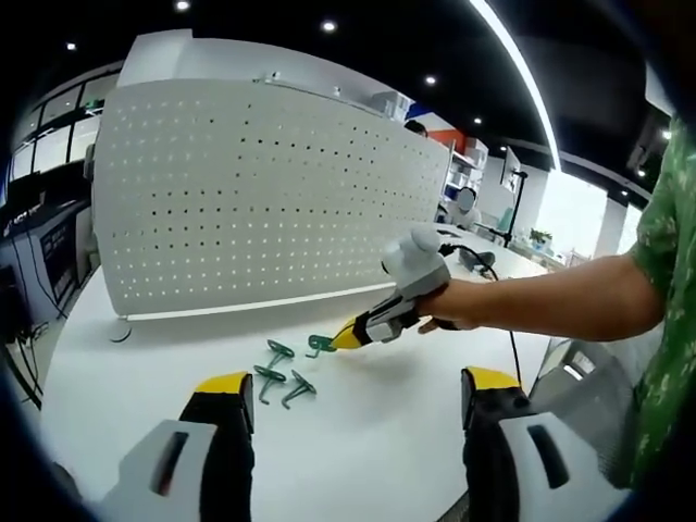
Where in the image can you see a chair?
(587, 381)

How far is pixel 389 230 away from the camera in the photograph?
498 mm

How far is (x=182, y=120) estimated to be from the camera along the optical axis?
19.5 centimetres

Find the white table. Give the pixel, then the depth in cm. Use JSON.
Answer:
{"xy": [359, 434], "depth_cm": 21.1}

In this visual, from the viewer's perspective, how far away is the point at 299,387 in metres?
0.25

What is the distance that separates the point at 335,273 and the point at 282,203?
0.605ft

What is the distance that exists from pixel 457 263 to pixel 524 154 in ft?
17.85

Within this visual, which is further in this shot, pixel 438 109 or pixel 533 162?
pixel 533 162

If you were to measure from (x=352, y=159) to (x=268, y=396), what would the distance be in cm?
38.7

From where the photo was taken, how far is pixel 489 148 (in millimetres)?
4309

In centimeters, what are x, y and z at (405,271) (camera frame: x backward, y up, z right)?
(-25.6, -0.6, 5.8)

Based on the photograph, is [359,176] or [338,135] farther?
[359,176]

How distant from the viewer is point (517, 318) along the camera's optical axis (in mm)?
213

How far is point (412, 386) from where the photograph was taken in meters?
0.29

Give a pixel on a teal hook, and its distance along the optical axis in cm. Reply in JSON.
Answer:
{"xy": [319, 345], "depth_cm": 32.0}

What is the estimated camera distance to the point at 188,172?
0.777 ft

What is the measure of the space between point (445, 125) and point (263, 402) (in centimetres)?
496.9

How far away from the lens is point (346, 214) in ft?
1.37

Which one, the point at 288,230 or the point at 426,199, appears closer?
the point at 288,230

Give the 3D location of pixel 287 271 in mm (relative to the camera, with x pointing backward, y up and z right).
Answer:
(-400, -9, -118)

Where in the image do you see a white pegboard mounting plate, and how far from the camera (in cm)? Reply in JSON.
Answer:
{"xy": [271, 196], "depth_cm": 32.6}
